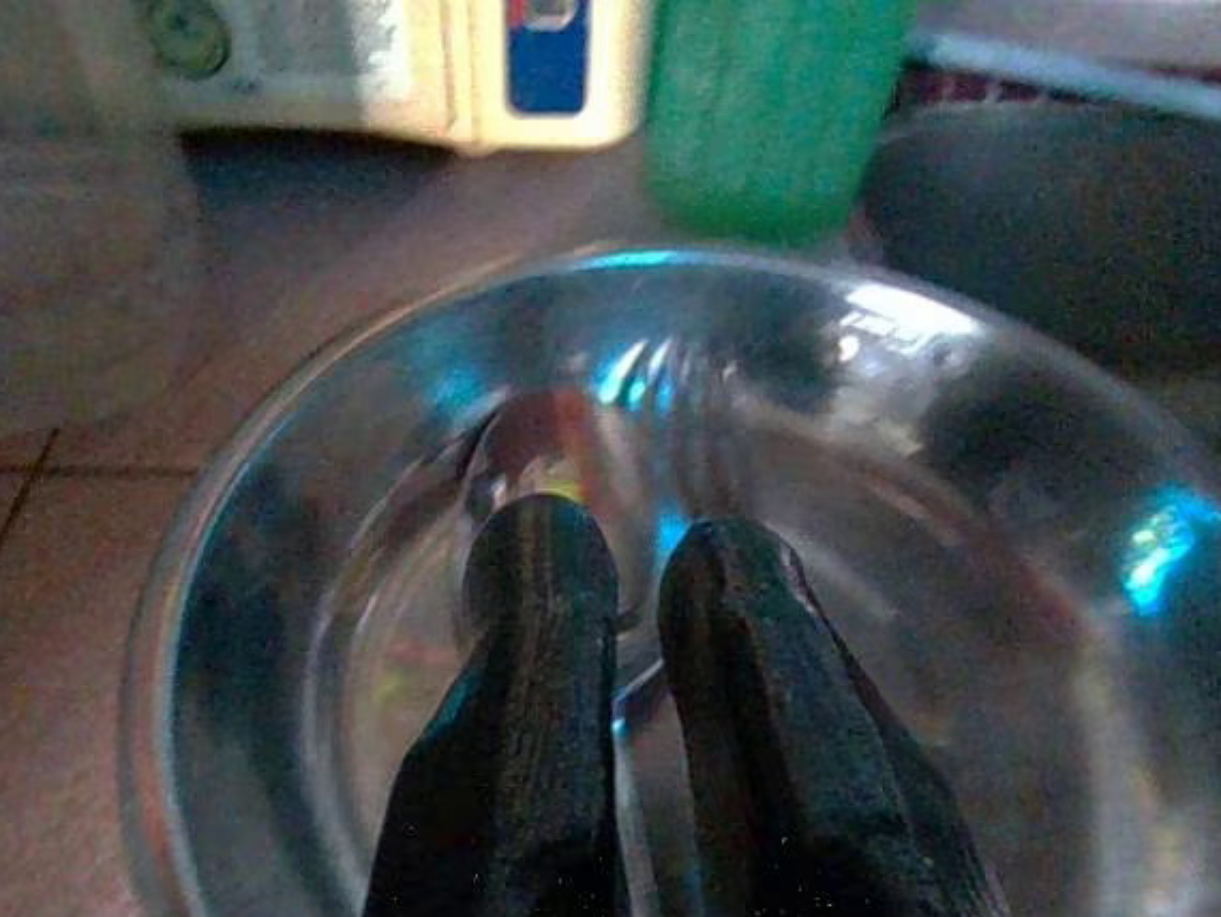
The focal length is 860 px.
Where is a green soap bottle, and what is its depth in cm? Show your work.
Location: (772, 91)
Endpoints: (647, 122), (879, 122)
Span in the image = 879 - 647 = 232 px
True span ≈ 5.9 cm
Distance = focal length * true span / span in the image = 860 * 5.9 / 232 = 21.9 cm
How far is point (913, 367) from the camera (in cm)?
16.6
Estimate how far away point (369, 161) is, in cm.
23.8
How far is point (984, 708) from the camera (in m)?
0.154
